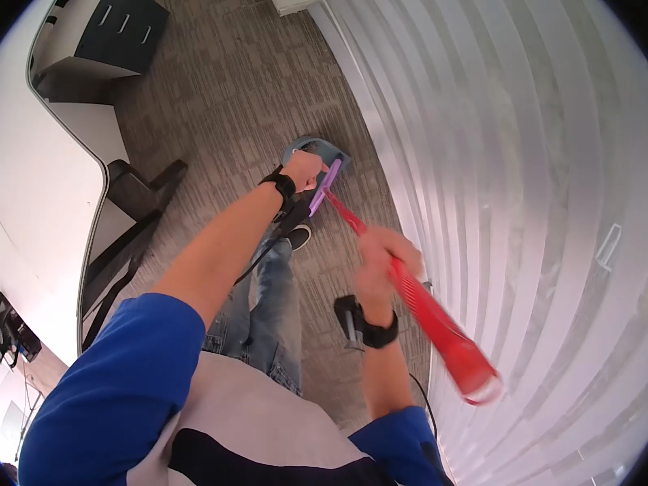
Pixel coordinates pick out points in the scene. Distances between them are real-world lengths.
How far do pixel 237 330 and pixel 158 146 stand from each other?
3.330 feet

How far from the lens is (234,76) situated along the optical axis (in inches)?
35.48

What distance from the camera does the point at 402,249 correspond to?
246mm

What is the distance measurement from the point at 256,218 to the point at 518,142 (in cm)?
53.7

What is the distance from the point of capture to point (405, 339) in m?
1.544

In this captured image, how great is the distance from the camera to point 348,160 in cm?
109.9

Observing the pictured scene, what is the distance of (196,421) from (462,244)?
2.922ft

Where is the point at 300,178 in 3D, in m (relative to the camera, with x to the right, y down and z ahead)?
(-0.037, -0.104, 0.393)

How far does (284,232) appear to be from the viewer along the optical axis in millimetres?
373

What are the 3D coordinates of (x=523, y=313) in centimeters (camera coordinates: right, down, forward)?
(55.6, 18.6, 50.4)

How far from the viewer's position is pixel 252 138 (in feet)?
3.365

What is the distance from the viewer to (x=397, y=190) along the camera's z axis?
1.147 meters

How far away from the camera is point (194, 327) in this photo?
16.4 centimetres

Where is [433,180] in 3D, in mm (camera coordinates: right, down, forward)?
(418, -239, 867)

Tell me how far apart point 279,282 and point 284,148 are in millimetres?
601

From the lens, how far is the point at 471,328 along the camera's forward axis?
854 millimetres
